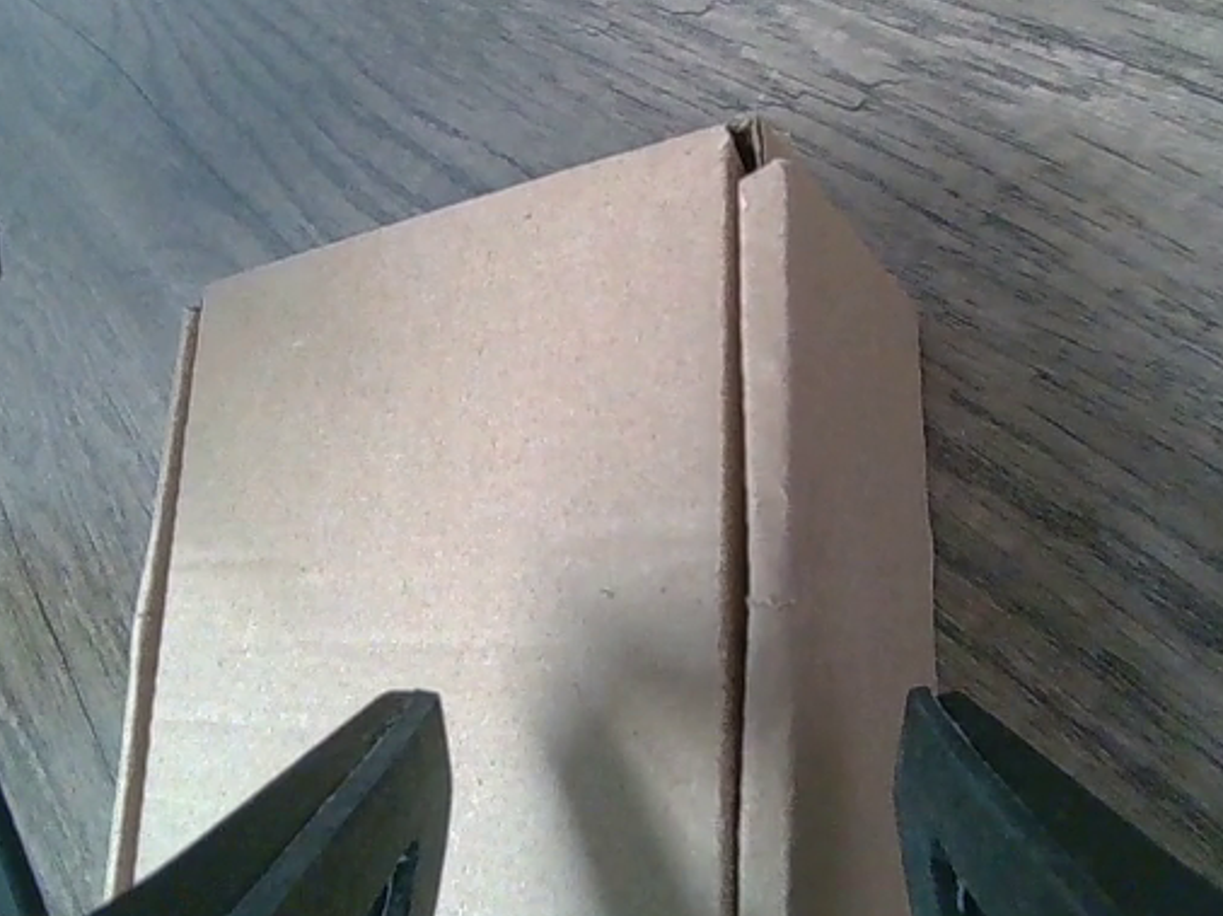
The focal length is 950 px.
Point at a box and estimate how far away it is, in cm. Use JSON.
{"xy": [557, 453], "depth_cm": 11.4}
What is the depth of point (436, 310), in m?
0.130
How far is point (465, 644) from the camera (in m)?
0.115
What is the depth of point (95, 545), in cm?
27.6
